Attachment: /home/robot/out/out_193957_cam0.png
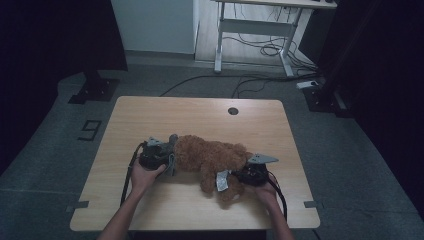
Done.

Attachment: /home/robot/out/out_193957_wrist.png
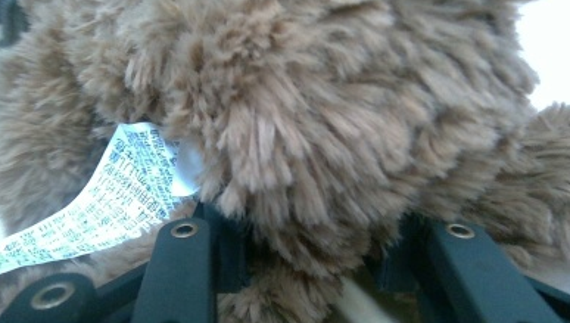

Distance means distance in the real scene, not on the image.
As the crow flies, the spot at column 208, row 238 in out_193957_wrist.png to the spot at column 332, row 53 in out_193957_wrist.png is 2 inches.
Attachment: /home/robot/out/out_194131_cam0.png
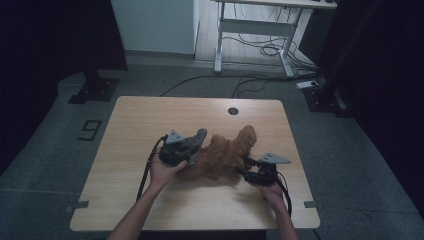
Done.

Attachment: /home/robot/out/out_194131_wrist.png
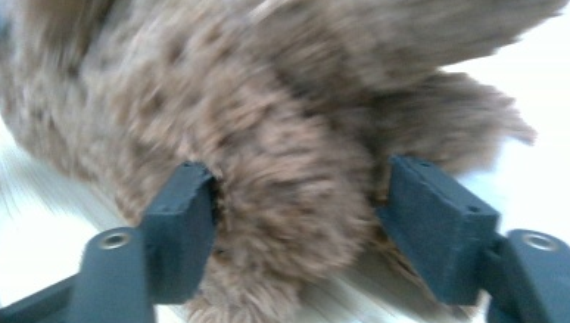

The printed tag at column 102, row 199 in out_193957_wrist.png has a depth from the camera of 4 inches.
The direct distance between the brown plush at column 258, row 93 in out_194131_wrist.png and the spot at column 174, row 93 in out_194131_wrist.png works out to 1 inch.
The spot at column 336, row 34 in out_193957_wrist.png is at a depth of 3 inches.
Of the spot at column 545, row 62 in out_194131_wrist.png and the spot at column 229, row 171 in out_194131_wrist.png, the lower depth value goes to the spot at column 229, row 171 in out_194131_wrist.png.
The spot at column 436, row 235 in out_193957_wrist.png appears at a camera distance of 3 inches.
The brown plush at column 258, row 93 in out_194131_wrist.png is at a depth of 3 inches.
